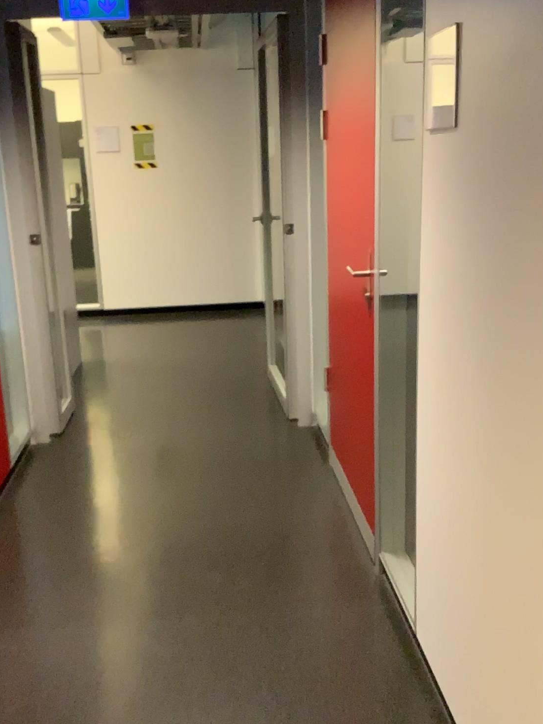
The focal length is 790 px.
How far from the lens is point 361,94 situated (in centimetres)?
250

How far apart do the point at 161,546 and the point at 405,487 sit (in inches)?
39.9

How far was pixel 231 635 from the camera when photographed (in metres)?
2.48

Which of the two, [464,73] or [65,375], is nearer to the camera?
[464,73]

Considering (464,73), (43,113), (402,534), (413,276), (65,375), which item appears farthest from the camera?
(65,375)

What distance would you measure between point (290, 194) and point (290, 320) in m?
0.70

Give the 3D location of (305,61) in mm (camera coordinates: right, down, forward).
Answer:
(171, -1481, 3870)

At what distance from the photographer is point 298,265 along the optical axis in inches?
167

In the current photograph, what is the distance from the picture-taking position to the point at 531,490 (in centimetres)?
141

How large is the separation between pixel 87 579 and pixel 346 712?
110cm

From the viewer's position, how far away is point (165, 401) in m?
4.74

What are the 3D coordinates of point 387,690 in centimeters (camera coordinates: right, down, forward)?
(32, 90, 220)

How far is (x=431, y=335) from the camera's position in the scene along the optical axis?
2.02 meters

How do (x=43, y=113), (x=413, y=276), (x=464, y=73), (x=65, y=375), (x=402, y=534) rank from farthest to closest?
(x=65, y=375) → (x=43, y=113) → (x=402, y=534) → (x=413, y=276) → (x=464, y=73)

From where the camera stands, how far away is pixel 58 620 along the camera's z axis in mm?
2570

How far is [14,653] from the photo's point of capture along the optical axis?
2401 millimetres

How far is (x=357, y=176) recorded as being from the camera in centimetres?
265

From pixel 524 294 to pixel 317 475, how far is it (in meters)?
2.38

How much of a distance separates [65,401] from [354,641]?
2.59 meters

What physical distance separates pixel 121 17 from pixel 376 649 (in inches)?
117

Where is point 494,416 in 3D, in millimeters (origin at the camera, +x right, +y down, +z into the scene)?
(438, 107, 1571)

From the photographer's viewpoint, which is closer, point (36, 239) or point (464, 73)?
point (464, 73)

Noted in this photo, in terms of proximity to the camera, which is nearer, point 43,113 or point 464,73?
point 464,73
